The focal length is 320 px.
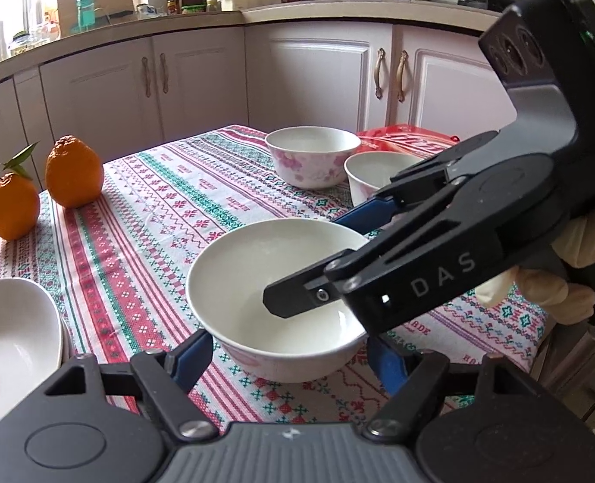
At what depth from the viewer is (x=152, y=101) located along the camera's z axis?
3.071ft

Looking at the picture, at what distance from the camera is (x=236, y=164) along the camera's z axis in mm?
434

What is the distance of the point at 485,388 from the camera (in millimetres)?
69

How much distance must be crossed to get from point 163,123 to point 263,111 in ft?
1.27

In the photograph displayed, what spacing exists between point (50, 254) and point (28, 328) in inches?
4.96

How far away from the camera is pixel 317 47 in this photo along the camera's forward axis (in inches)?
33.83

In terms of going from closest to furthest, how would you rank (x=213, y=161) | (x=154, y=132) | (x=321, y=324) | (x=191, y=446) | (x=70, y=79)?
1. (x=191, y=446)
2. (x=321, y=324)
3. (x=213, y=161)
4. (x=70, y=79)
5. (x=154, y=132)

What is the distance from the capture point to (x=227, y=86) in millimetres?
1114

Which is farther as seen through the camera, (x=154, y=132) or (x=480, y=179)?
(x=154, y=132)

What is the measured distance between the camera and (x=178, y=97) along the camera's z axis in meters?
1.00

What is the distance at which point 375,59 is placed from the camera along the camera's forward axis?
2.455 ft

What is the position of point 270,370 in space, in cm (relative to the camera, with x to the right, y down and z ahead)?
(-1.2, 5.5, 12.9)

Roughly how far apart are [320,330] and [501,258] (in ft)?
0.38

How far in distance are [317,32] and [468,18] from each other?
18.89 inches

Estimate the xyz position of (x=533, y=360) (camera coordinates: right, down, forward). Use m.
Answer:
(0.174, 0.084, 0.176)

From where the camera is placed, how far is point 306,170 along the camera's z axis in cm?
33.7

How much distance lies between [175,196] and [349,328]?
0.911ft

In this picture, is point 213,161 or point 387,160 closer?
point 387,160

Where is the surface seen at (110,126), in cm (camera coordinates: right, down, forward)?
(-60.2, -38.3, 86.7)

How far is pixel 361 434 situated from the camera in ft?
0.19

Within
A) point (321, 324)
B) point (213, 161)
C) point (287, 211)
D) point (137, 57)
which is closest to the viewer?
point (321, 324)

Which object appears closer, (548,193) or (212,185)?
(548,193)

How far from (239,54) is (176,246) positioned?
1.08 m
